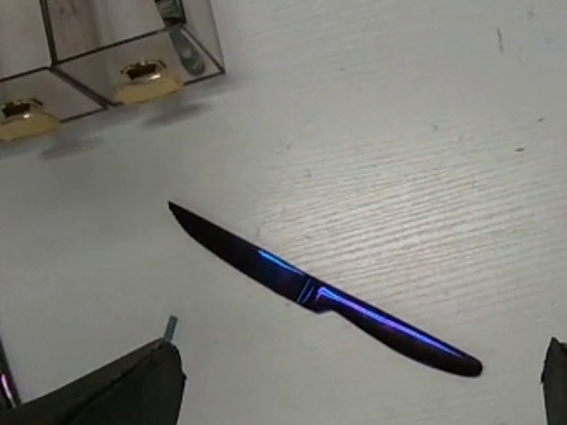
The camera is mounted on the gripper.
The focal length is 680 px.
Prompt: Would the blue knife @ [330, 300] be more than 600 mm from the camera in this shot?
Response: No

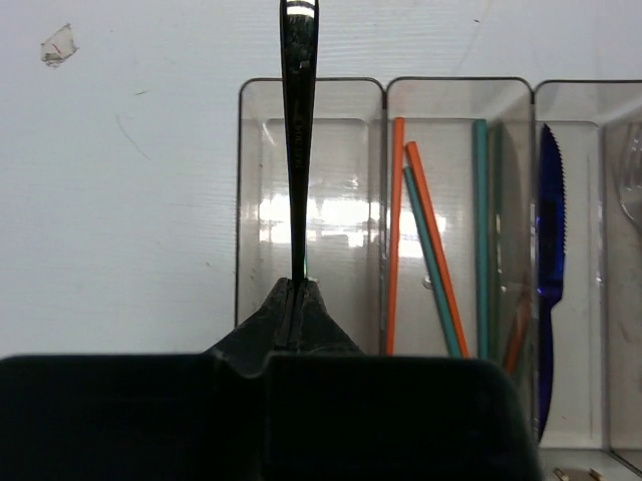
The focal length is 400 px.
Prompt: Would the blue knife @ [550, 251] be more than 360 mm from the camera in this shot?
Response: No

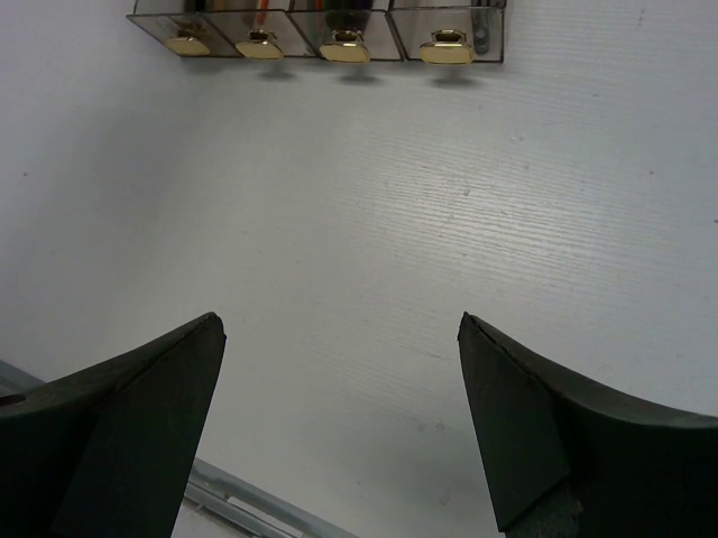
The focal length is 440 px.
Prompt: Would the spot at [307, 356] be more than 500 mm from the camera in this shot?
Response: No

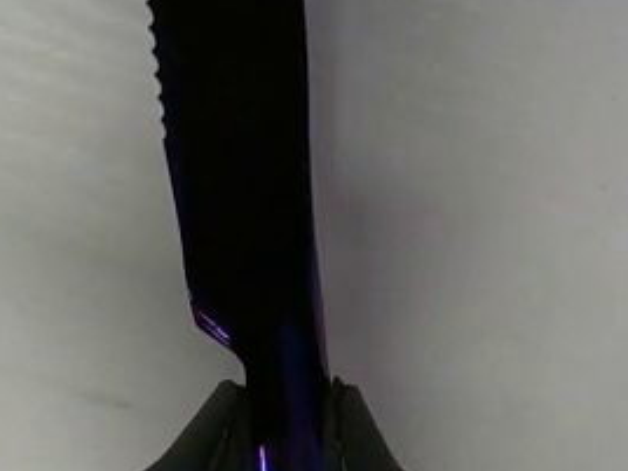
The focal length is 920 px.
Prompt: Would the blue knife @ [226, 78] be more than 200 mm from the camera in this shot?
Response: No

